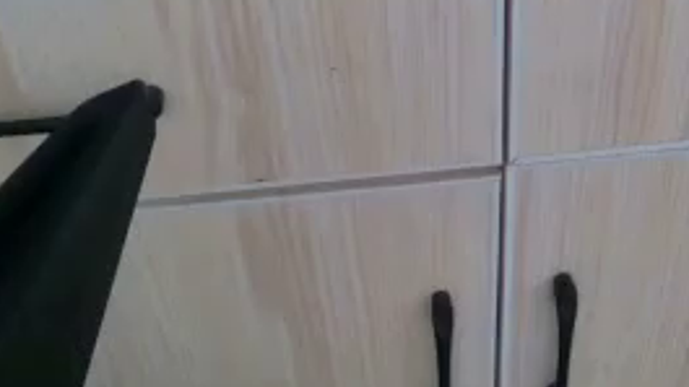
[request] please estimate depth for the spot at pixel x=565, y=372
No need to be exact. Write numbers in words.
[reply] fifty-five centimetres
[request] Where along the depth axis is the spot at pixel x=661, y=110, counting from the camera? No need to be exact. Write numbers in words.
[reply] forty-one centimetres
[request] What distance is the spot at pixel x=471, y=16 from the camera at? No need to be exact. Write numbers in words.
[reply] thirty-seven centimetres
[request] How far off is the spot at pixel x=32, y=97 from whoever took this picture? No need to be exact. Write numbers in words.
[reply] forty centimetres
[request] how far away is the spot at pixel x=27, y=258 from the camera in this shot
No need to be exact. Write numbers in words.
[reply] nine centimetres
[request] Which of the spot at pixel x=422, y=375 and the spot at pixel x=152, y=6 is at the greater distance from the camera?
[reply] the spot at pixel x=422, y=375
